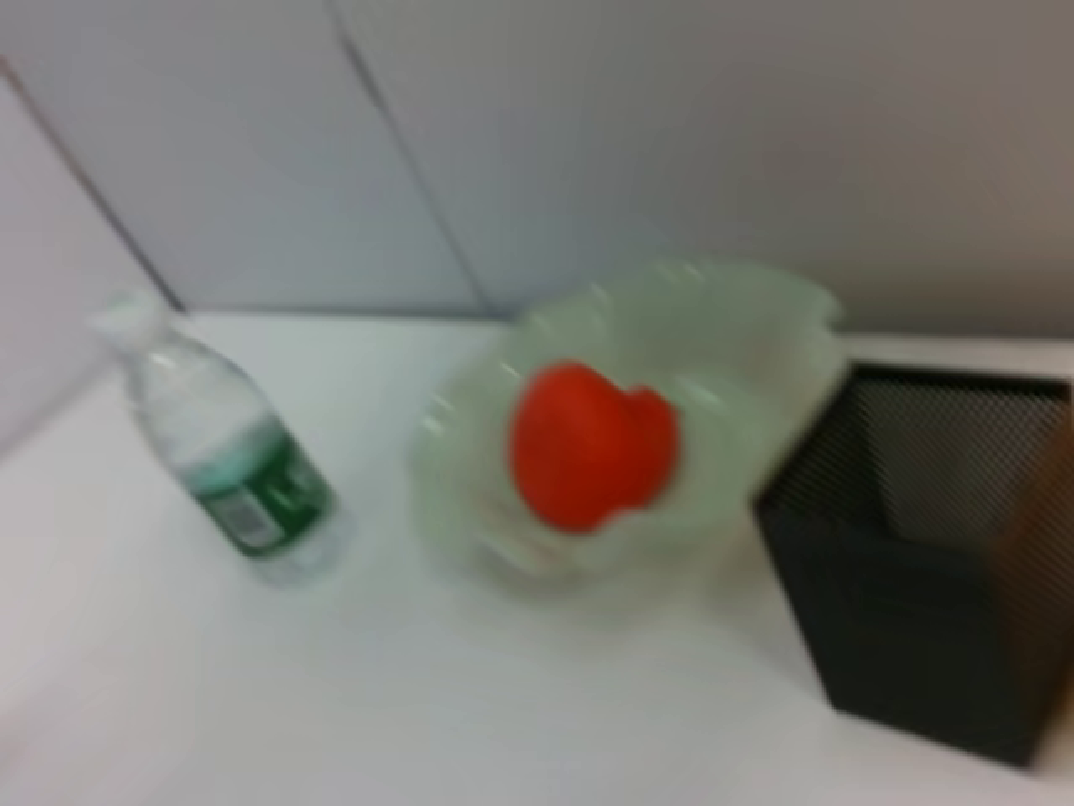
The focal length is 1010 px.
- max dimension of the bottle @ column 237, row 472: 6.8 inches
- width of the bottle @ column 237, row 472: 2.4 inches
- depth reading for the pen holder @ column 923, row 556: 10.9 inches
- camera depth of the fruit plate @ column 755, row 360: 20.3 inches
